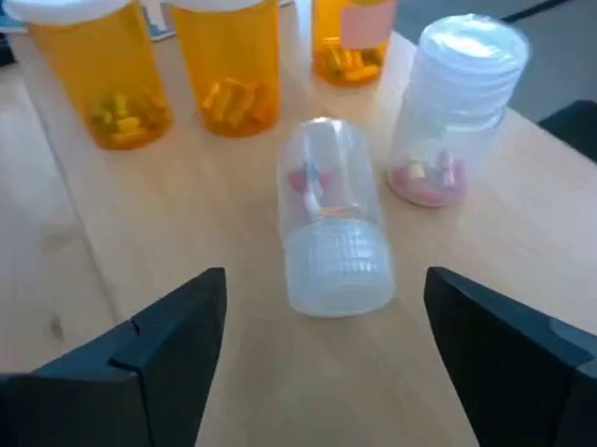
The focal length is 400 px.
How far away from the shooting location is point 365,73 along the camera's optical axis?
212mm

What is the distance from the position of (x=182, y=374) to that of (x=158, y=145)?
136mm

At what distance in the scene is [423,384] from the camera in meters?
0.123

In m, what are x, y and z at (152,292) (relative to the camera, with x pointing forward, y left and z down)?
(0.142, 0.052, 0.024)

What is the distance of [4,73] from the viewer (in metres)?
0.473

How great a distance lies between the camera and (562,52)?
6.361ft

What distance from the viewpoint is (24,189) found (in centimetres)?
36.2

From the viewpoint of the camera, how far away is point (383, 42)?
8.06 inches

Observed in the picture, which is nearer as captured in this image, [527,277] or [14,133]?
[527,277]

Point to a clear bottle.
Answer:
(328,214)

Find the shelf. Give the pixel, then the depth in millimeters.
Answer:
(14,286), 303 millimeters

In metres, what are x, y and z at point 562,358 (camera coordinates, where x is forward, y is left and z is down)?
(0.061, -0.040, 0.021)

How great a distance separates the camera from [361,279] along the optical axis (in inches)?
4.53

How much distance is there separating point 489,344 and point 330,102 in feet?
0.513

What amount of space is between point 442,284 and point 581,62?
7.697 ft

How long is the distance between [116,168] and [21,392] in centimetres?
15.8

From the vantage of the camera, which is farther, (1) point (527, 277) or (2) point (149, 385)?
(1) point (527, 277)

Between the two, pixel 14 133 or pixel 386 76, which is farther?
pixel 14 133

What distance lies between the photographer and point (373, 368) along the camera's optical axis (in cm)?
12.6
